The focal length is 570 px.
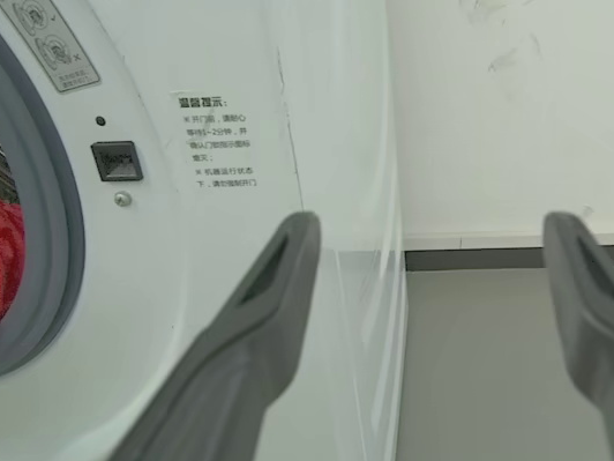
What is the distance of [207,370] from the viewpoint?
0.081 meters

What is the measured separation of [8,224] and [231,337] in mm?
376

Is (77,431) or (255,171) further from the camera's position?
(77,431)

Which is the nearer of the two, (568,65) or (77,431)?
(77,431)

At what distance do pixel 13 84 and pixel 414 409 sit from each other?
618 millimetres

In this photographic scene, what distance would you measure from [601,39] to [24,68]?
0.752 meters

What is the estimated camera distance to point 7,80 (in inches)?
12.37

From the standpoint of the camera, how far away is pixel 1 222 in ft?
1.358

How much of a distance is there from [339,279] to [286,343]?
26.9 cm

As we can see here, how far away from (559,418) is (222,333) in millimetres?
734

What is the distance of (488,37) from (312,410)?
646 mm

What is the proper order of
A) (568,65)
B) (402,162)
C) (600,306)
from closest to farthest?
1. (600,306)
2. (568,65)
3. (402,162)

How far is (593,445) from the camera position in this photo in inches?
25.68

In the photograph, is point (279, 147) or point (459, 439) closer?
point (279, 147)

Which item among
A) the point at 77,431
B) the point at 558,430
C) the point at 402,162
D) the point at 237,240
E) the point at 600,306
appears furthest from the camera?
the point at 402,162

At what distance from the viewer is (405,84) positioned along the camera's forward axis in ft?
2.858

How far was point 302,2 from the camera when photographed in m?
0.294

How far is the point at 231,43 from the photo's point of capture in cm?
25.7

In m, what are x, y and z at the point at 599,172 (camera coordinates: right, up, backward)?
(0.472, 0.093, -0.855)

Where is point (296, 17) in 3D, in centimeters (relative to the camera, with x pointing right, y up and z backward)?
(-0.5, 10.4, -28.0)

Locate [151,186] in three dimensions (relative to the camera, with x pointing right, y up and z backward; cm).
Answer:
(-8.2, 2.4, -32.7)

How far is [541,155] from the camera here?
2.841 feet

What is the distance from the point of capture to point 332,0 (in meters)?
0.376
